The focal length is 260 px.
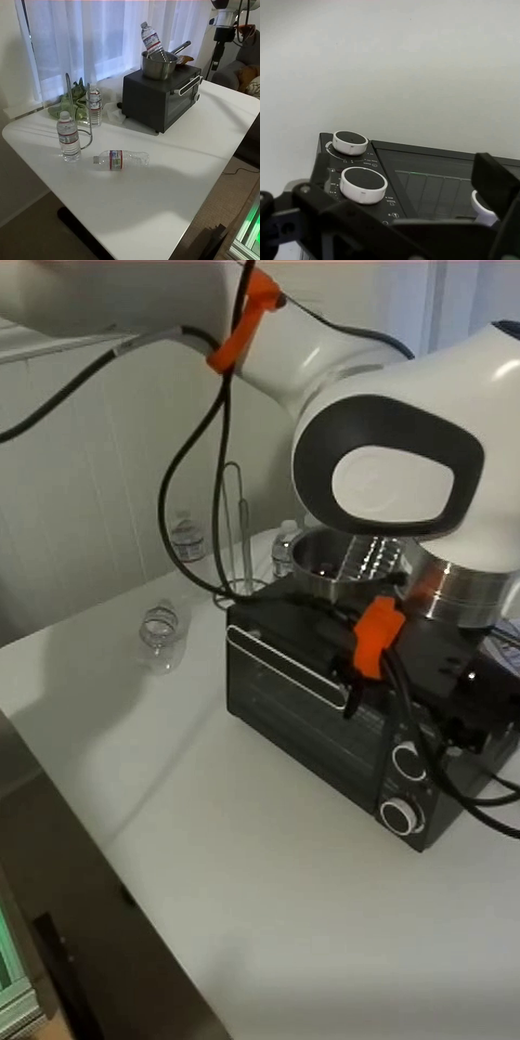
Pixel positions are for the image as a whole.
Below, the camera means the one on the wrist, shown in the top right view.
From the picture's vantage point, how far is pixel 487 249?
8.8 centimetres

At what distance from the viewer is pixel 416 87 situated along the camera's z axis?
1.265 feet

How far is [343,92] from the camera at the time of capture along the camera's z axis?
0.357 meters

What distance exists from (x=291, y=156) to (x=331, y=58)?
14.6 centimetres

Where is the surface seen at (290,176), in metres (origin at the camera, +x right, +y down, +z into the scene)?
(-0.142, 0.066, 0.363)

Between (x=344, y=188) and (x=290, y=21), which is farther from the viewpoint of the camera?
(x=290, y=21)

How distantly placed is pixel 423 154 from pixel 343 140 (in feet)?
0.404

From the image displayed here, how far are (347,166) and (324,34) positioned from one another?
175 mm

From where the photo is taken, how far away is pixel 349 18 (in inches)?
13.30

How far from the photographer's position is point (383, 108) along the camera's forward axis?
37.9 centimetres

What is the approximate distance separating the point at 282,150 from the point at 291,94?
79mm

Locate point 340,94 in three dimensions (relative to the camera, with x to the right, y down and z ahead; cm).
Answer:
(-6.7, -4.8, 35.7)

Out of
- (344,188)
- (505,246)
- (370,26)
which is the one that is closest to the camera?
(505,246)

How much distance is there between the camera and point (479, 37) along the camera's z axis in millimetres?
395

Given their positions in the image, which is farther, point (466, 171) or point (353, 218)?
point (466, 171)

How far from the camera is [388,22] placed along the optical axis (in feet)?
1.159

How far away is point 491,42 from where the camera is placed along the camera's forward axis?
1.319ft
